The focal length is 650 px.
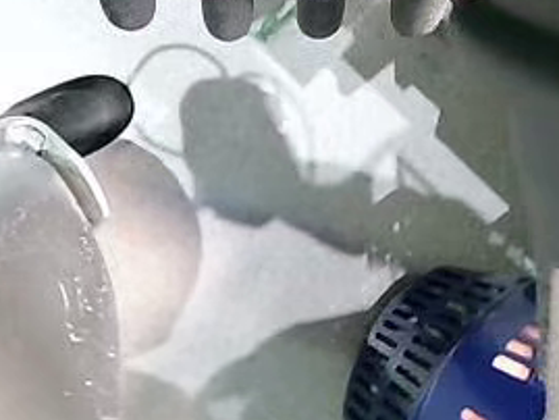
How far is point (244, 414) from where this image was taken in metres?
0.682

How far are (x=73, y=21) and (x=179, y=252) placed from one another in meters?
0.244

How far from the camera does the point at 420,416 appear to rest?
0.488 metres

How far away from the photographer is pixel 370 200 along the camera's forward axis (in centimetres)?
70.6

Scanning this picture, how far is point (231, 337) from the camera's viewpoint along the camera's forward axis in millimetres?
674

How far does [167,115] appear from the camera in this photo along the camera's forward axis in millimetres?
635

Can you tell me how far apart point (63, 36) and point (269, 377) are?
0.397 metres

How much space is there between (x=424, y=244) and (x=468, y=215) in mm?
64

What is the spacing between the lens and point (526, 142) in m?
0.071

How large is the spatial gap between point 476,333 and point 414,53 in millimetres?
341

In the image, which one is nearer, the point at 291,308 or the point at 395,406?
the point at 395,406

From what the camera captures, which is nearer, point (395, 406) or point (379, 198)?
point (395, 406)

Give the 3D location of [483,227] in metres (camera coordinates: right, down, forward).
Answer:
(0.234, 0.020, 0.752)

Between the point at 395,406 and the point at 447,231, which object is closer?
the point at 395,406

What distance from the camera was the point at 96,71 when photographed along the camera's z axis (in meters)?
0.615

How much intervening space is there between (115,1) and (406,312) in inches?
17.46

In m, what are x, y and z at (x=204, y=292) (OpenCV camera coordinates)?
(-0.076, 0.082, 0.661)

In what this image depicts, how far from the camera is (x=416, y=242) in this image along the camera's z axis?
2.385ft

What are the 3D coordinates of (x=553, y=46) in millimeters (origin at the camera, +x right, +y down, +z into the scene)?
(25, -15, 60)

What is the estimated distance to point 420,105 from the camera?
71.4 cm

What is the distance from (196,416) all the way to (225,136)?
11.18 inches
